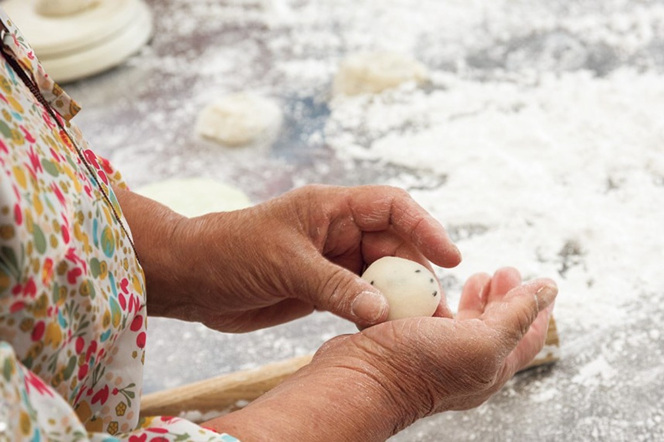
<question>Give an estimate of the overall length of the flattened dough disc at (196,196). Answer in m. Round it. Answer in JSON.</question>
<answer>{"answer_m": 0.10}</answer>
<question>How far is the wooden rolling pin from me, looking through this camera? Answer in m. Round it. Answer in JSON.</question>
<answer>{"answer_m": 0.74}</answer>
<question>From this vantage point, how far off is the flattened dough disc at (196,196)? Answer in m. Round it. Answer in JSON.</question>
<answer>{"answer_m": 0.95}</answer>
